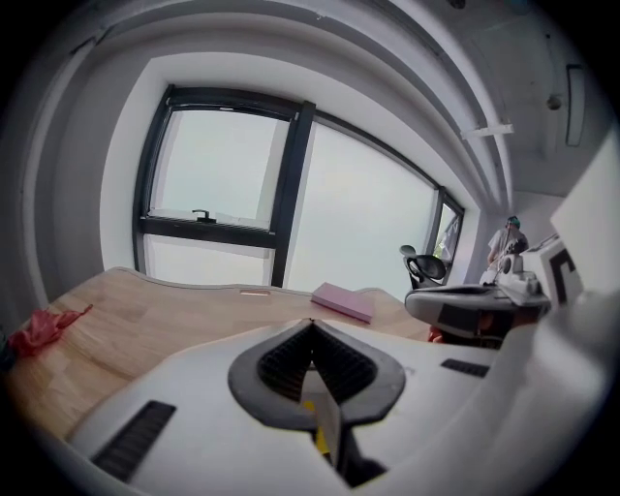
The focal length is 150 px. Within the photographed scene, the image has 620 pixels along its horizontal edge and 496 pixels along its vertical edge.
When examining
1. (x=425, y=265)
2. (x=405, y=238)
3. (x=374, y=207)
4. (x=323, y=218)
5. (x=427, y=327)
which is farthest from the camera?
(x=405, y=238)

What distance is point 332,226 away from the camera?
1039 mm

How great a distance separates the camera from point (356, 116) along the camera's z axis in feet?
2.430

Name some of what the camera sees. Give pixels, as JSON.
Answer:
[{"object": "yellow screwdriver", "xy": [319, 441]}]

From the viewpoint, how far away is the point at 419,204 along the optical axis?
130.2cm

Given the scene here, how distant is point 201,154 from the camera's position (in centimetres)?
66.0

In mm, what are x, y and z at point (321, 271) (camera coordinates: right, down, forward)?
(85, 184, 1093)

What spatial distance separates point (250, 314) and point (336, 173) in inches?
38.65

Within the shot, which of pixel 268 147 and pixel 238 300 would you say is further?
pixel 268 147

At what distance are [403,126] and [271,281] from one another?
131.3 cm

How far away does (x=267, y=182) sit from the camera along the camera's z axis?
823mm

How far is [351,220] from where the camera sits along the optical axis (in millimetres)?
1076

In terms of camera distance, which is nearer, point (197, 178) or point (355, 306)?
point (355, 306)

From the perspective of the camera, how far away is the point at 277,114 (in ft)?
2.245

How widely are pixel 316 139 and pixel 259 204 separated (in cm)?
58.5

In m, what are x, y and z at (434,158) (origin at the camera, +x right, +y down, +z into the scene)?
(1.024, -0.734, 0.875)

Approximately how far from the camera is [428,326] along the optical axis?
451mm

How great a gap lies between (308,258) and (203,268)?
70.1 centimetres
